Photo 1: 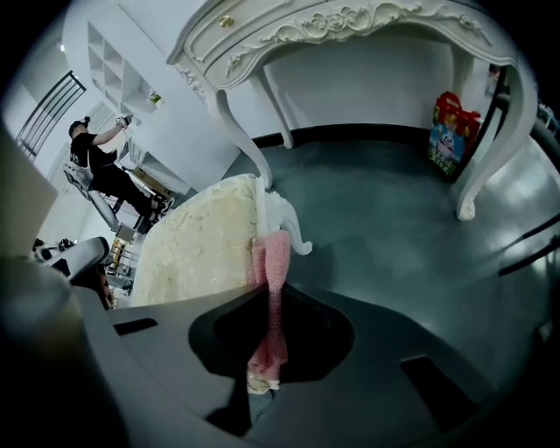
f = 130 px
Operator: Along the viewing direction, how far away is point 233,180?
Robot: 16.9 cm
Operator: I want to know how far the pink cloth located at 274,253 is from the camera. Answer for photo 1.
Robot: 10.0 cm
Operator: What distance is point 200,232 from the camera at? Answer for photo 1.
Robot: 14.3 cm
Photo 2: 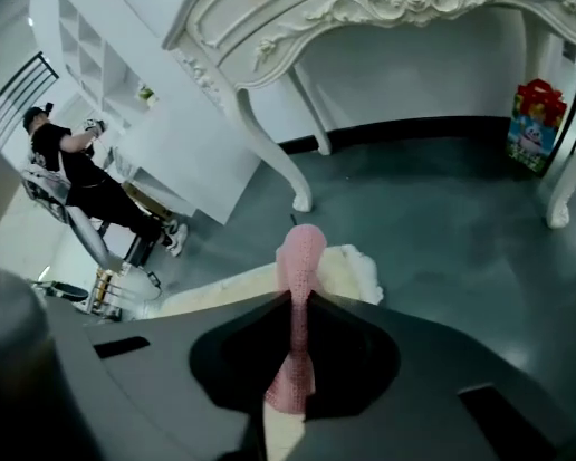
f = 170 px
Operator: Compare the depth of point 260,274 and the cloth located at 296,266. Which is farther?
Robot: Point 260,274
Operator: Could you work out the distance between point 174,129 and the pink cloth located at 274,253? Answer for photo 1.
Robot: 114.4 cm
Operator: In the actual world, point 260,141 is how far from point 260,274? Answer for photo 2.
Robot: 42.2 cm
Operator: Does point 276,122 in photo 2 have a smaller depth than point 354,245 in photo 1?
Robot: No
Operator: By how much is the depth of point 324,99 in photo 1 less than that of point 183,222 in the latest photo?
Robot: 100.2 cm
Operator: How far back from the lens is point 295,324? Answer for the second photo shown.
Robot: 10.2 cm
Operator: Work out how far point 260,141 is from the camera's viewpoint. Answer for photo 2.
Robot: 45.7 cm
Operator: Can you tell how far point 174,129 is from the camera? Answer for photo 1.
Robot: 68.3 cm
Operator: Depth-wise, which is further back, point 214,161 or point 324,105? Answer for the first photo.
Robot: Point 214,161
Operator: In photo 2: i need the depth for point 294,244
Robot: 11.1 cm
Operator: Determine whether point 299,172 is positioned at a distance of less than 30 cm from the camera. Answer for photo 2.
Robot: No
